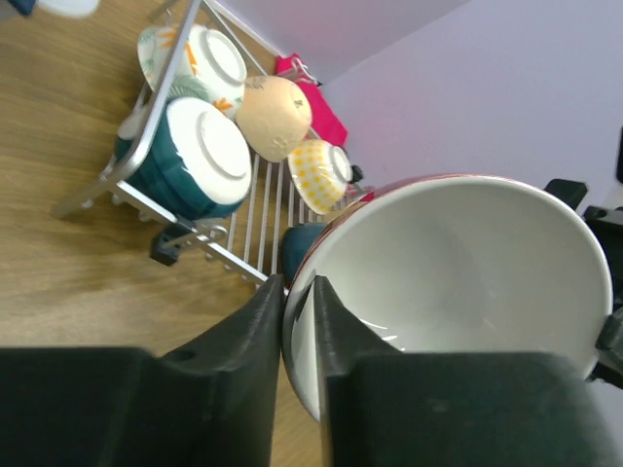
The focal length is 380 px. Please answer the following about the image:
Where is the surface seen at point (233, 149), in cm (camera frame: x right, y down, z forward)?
(-6.6, -7.3, 31.2)

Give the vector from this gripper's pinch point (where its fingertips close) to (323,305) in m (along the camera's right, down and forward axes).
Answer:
(0.009, 0.001, -0.040)

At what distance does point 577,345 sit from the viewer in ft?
0.477

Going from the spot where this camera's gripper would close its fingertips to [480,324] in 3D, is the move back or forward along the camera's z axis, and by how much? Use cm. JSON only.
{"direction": "forward", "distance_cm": 2.2}

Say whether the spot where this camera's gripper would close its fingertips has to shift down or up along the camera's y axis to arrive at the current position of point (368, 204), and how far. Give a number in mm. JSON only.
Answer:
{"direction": "up", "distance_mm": 29}

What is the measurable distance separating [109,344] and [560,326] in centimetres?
28.9

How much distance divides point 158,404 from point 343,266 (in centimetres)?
12.3

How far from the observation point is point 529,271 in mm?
154

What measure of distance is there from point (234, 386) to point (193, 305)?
1.065 ft

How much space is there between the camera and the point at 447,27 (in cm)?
80.0

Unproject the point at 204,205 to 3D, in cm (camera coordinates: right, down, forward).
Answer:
(-8.4, -2.5, 29.4)

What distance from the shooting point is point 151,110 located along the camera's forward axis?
0.874ft

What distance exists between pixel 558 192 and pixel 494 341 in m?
0.128

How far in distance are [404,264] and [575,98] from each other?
2.394ft

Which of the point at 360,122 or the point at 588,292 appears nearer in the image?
the point at 588,292

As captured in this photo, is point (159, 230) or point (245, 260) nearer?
point (159, 230)

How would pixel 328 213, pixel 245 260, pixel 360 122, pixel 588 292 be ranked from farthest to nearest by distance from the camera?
pixel 360 122
pixel 328 213
pixel 245 260
pixel 588 292

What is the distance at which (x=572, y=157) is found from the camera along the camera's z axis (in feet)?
2.259

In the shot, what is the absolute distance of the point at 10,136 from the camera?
27.1 cm

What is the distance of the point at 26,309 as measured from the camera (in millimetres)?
246

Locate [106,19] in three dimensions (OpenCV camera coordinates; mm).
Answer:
(-213, -224, 387)

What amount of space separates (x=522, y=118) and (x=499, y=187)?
0.726m

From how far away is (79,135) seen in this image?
12.55 inches

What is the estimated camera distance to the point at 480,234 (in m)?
0.154

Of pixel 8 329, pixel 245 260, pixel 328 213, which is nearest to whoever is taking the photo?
pixel 8 329

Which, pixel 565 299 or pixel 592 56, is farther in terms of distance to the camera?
pixel 592 56

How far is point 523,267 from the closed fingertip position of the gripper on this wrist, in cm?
9.2
